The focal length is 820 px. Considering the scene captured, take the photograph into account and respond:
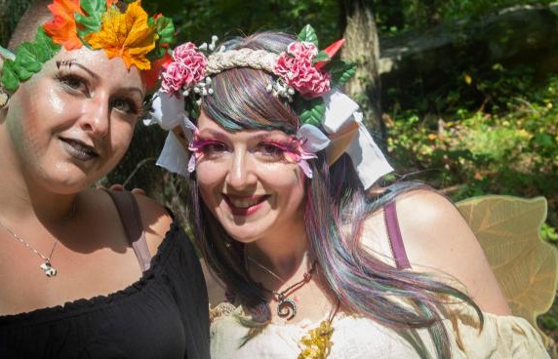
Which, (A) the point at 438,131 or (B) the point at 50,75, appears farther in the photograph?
(A) the point at 438,131

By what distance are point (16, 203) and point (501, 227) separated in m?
1.56

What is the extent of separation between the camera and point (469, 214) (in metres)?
2.78

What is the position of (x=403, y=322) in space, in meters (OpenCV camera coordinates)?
(0.33, 0.38, 2.19)

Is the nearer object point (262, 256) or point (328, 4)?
point (262, 256)

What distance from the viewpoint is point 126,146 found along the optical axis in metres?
2.15

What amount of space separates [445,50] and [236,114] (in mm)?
8228

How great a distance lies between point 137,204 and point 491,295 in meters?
1.05

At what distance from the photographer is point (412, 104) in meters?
9.99

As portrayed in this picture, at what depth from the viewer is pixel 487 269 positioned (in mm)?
2278

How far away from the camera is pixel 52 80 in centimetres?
204

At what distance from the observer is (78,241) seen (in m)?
2.20

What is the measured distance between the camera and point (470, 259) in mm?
2261

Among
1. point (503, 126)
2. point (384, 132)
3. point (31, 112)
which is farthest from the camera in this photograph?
point (503, 126)

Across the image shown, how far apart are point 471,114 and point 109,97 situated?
8041 mm

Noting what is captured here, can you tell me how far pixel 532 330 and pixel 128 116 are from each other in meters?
1.25

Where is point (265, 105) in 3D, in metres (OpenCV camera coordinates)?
(-0.04, -0.20, 2.19)

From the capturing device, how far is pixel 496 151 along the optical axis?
8.30 metres

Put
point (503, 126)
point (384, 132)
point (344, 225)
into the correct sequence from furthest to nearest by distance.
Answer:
1. point (503, 126)
2. point (384, 132)
3. point (344, 225)

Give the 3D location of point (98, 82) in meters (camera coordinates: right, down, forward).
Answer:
(-0.45, -0.24, 2.06)

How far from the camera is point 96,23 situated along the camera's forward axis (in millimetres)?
2068

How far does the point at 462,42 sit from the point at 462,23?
1.10 ft

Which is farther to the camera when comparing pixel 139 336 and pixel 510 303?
pixel 510 303
